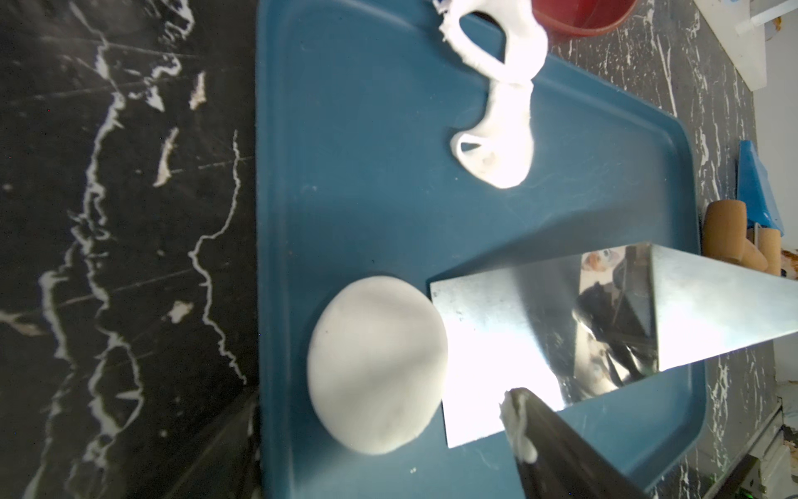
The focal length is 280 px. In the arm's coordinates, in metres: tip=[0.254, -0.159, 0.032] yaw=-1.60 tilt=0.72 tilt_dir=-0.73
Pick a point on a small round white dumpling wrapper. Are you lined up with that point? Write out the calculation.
Small round white dumpling wrapper: pixel (378, 354)
Going straight down, the gripper lands at: (374, 386)
Offset right in the picture ≈ 0.002 m
Offset up in the picture ≈ 0.011 m
Picture right, in the arm's axes = (cos(yaw), sin(yaw)) = (cos(-1.60), sin(-1.60)) = (-0.029, -1.000)
Picture up, in the arm's axes = (-sin(yaw), cos(yaw)) = (1.000, -0.029)
Move = offset right × picture right + offset up × picture up = 0.002 × (-0.029, -1.000) + 0.011 × (1.000, -0.029) = (0.011, -0.002) m
New position = tip + move = (0.254, -0.159) + (0.011, -0.002) = (0.265, -0.161) m
Length of the move = √(0.011² + (-0.002)²) = 0.011 m
Lined up (within 0.02 m)? 0.011 < 0.02, so yes
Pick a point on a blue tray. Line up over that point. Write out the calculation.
Blue tray: pixel (370, 201)
Going straight down, the gripper lands at: (374, 386)
Offset right in the picture ≈ 0.002 m
Offset up in the picture ≈ 0.068 m
Picture right, in the arm's axes = (cos(yaw), sin(yaw)) = (cos(-1.60), sin(-1.60)) = (-0.029, -1.000)
Picture up, in the arm's axes = (-sin(yaw), cos(yaw)) = (1.000, -0.029)
Move = offset right × picture right + offset up × picture up = 0.002 × (-0.029, -1.000) + 0.068 × (1.000, -0.029) = (0.068, -0.004) m
New position = tip + move = (0.254, -0.159) + (0.068, -0.004) = (0.322, -0.163) m
Length of the move = √(0.068² + (-0.004)²) = 0.068 m
Lined up to begin with (within 0.02 m)? 0.068 ≥ 0.02, so no
